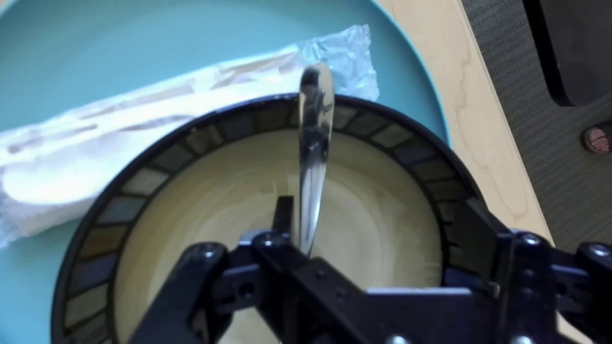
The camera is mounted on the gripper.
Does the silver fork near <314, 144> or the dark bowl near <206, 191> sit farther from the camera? The dark bowl
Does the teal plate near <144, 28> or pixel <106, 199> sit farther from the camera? The teal plate near <144, 28>
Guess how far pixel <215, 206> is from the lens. Approximately 18.3 centimetres
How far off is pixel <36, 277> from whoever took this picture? Approximately 17.7 centimetres
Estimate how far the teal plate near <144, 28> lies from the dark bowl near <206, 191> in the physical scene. Approximately 8.6 centimetres
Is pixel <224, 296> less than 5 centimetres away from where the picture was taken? Nope
